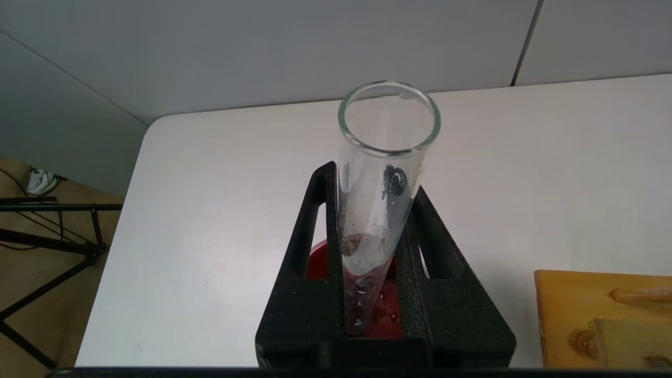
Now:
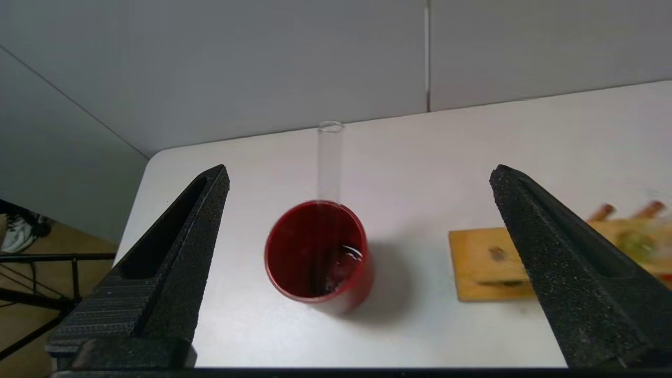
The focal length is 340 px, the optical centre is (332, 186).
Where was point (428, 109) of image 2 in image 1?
[513, 82]
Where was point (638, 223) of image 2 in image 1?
out of view
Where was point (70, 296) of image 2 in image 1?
[94, 241]
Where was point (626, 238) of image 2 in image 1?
out of view
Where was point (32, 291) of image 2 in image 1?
[60, 236]
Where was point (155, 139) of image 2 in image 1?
[152, 105]
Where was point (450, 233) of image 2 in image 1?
[539, 272]
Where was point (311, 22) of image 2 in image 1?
out of view
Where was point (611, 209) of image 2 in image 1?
out of view
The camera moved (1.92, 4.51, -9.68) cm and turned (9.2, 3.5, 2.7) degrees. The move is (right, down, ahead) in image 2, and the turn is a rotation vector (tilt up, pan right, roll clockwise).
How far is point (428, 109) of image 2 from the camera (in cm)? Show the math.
Same point in image 1: (513, 82)
Lens distortion: small
With the camera's turn undone = (513, 82) rotated by (-9.2, -3.5, -2.7) degrees = (478, 134)
Disparity in x = 478 - 428 = 50 px
Pixels from centre = 478 - 332 = 146 px
Depth = (focal length * move right - pixels from centre * move ahead) / disparity = (340 * 1.92 - 146 * (-9.68)) / 50 = (652.8 - (-1413.28)) / 50 = 2066.08 / 50 = 41.3 cm
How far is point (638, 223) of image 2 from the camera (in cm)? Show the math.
Same point in image 1: out of view, so can't triangulate
Depth by eye: about 22.2 cm
